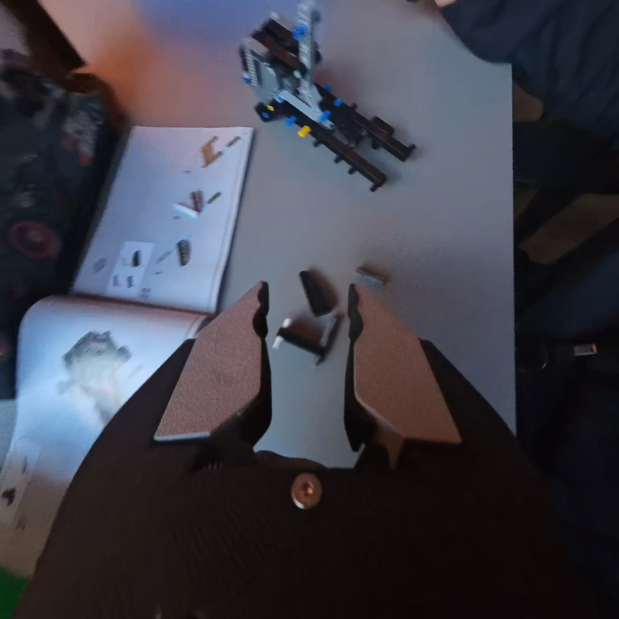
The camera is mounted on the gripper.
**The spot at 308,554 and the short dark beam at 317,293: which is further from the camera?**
the short dark beam at 317,293

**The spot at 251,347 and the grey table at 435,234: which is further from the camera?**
the grey table at 435,234

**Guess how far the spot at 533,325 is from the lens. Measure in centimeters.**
25.0 cm

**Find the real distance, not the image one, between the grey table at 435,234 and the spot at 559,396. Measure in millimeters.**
176 mm

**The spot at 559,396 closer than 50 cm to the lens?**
yes

